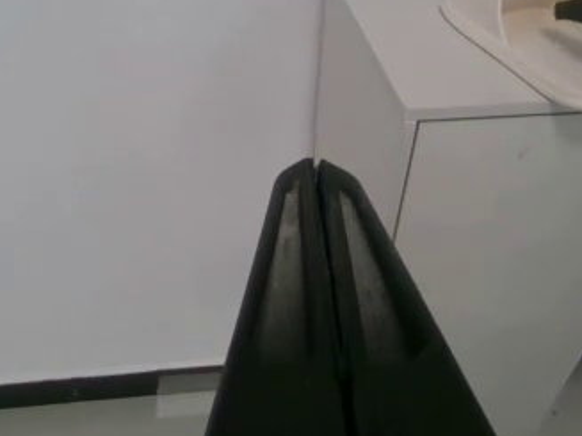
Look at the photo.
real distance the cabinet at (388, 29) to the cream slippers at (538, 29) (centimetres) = 10.8
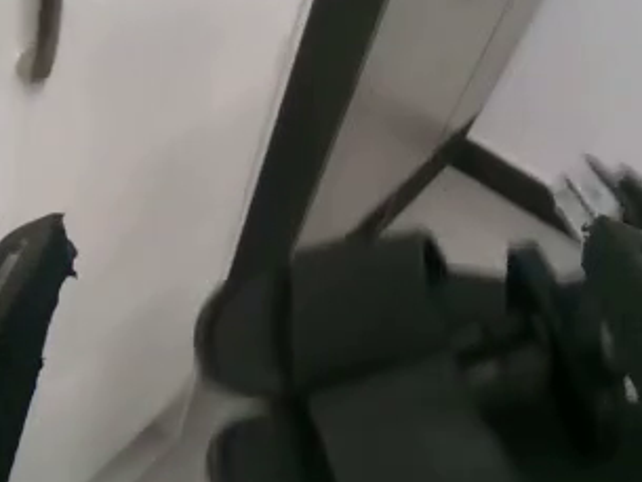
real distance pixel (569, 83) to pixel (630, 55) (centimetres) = 11.4
